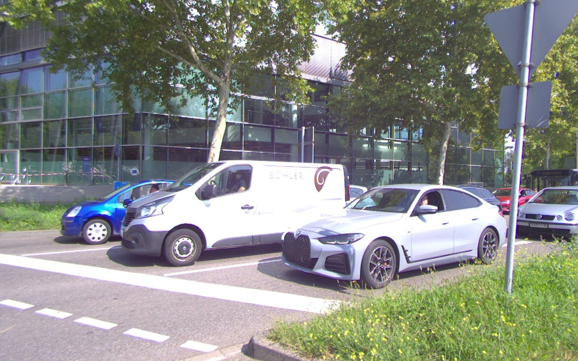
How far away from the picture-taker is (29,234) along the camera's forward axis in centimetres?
937

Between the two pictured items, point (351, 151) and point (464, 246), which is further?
point (351, 151)

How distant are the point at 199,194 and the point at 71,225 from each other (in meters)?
3.95

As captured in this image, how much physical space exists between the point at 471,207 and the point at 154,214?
18.6 feet

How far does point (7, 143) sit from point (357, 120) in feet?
97.7

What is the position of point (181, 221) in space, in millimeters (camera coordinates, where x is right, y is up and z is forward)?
(-1903, -699, 6106)

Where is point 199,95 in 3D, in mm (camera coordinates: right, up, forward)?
(-4903, 4444, 18746)

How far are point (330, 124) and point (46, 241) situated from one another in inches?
1170

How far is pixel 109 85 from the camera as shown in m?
15.1

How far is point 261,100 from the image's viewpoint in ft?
60.8

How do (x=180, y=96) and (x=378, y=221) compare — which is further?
(x=180, y=96)

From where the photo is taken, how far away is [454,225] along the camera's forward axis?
587 cm

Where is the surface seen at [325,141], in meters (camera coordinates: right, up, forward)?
(3.95, 4.09, 37.16)

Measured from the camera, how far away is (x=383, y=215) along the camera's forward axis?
206 inches

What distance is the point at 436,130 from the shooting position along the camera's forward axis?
25.9 meters

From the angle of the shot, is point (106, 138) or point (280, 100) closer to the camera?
point (280, 100)

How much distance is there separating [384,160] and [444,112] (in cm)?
2415

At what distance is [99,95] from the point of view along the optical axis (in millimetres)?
37048

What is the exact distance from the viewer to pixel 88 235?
8.13m

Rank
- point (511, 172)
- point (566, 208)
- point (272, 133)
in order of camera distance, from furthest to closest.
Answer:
point (511, 172)
point (272, 133)
point (566, 208)

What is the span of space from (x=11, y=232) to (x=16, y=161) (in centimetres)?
2137

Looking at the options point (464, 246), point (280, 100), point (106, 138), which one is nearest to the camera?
point (464, 246)

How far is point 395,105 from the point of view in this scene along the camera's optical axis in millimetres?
24116
